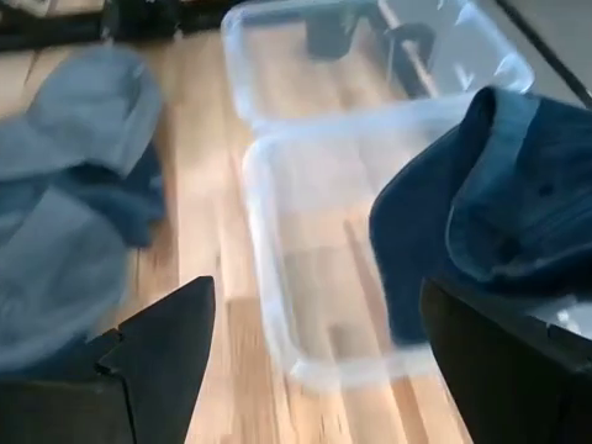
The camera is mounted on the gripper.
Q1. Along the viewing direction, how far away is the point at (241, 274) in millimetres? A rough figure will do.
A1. ~408mm

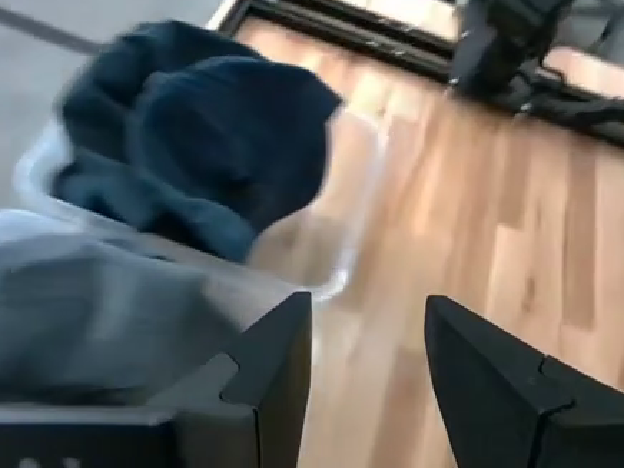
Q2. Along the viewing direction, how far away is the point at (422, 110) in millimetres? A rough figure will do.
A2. ~644mm

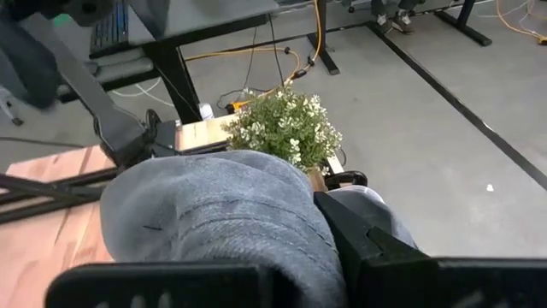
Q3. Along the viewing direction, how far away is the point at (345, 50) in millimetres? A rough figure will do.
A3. ~2630mm

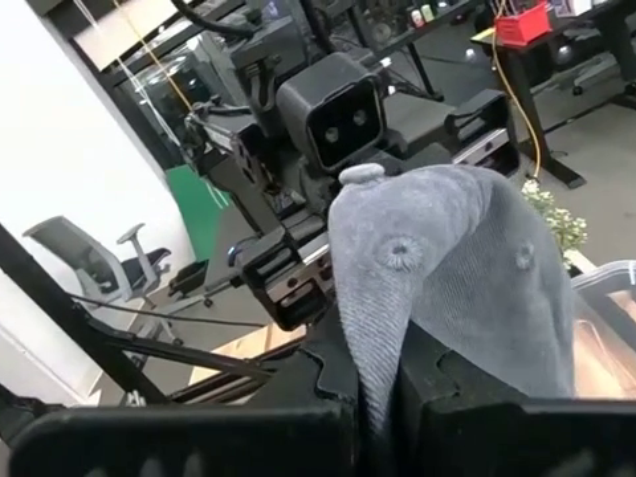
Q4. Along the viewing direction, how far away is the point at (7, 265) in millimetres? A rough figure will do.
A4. ~651mm

